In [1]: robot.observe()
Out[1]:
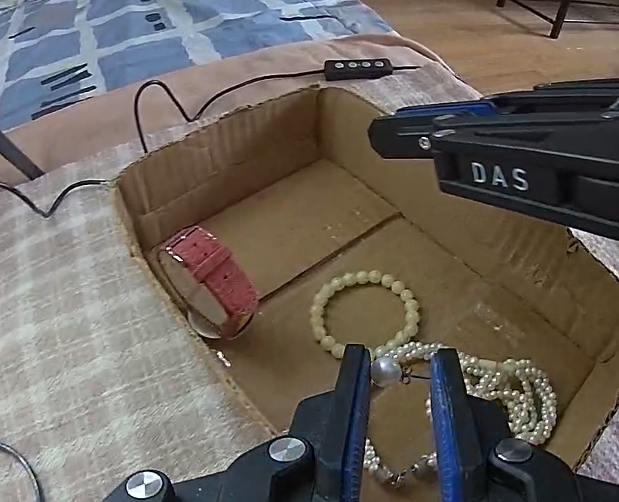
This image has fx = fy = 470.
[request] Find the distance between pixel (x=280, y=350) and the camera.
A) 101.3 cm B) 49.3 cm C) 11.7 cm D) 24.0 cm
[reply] D)
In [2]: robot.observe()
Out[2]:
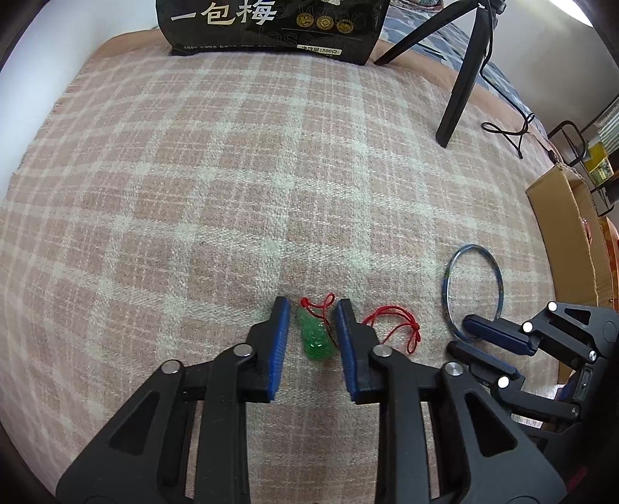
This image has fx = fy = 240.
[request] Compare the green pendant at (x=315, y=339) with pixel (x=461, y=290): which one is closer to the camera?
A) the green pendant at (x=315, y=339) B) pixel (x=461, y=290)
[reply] A)
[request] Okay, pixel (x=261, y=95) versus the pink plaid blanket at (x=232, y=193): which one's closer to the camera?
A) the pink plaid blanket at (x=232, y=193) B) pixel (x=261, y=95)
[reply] A)
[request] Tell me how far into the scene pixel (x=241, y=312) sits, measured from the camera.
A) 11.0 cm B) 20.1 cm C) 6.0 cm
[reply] A)
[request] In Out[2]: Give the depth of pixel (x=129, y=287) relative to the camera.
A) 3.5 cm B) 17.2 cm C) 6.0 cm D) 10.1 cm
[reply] D)
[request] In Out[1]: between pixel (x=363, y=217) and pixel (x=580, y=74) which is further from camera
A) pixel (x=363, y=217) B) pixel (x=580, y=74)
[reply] B)
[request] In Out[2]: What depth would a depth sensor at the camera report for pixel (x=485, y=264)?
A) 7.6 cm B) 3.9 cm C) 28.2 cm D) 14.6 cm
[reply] D)
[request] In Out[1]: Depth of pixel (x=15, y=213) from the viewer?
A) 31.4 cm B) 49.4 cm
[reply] A)
